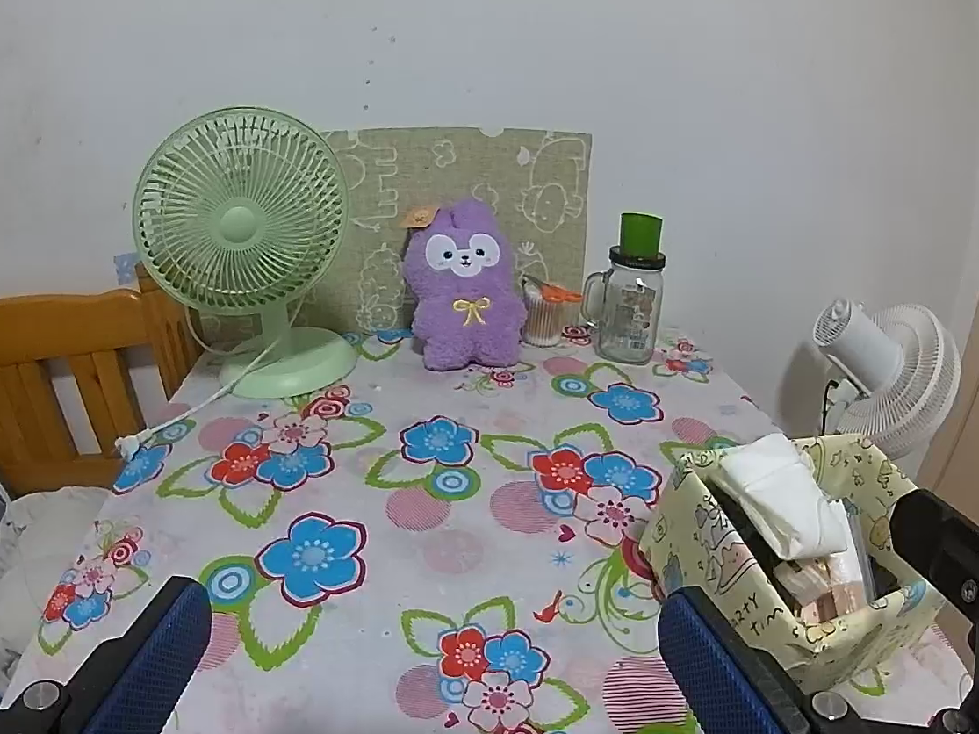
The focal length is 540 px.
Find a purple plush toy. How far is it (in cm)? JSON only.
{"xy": [457, 267], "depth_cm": 62.3}
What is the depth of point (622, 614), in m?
0.34
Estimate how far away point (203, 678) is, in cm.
29.5
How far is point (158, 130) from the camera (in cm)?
57.9
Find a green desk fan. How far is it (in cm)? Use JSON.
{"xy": [238, 204], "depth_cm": 44.5}
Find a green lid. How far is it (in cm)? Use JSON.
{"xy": [637, 227], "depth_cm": 57.9}
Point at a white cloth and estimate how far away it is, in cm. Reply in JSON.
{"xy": [765, 473], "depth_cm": 28.3}
